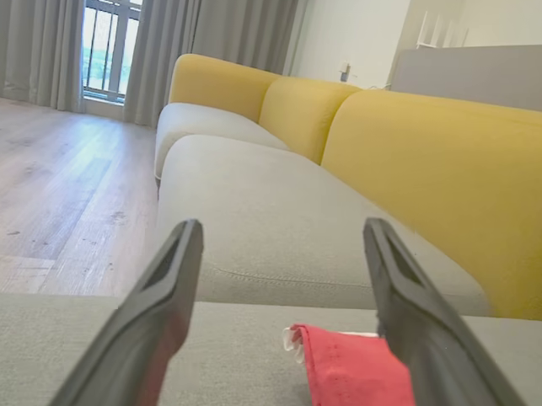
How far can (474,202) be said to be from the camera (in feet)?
2.85

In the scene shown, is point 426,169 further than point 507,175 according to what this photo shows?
Yes

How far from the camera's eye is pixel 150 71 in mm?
3416

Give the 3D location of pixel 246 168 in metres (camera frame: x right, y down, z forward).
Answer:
(-0.064, -0.093, 1.093)

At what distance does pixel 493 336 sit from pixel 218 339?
335 millimetres

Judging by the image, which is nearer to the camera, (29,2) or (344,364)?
(344,364)

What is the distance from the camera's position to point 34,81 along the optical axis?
10.533 feet

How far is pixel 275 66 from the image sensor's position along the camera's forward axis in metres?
3.65

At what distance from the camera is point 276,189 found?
947mm

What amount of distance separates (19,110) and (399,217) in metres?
2.90

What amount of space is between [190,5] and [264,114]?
1374 millimetres

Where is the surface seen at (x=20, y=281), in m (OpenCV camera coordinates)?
(-0.607, 0.192, 1.004)

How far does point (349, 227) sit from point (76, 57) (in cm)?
318.9

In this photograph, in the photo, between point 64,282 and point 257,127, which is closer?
point 64,282

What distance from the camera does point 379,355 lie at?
27.5 cm

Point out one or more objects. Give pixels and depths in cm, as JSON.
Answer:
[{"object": "garment", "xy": [361, 401], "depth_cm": 24.5}]

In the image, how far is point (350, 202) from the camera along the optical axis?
102.7 cm

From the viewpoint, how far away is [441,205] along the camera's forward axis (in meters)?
0.96
